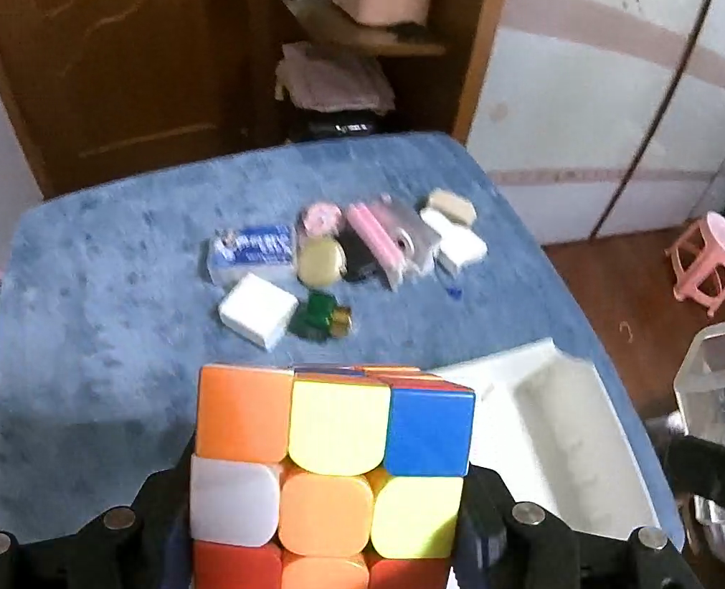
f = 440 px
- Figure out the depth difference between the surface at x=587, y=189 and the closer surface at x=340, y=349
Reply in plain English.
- My estimate is 853 mm.
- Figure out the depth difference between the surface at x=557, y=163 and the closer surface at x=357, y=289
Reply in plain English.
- My estimate is 670 mm.
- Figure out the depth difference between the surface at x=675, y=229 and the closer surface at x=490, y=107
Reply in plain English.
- My estimate is 782 mm.
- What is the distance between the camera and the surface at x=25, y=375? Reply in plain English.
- About 335 mm from the camera.
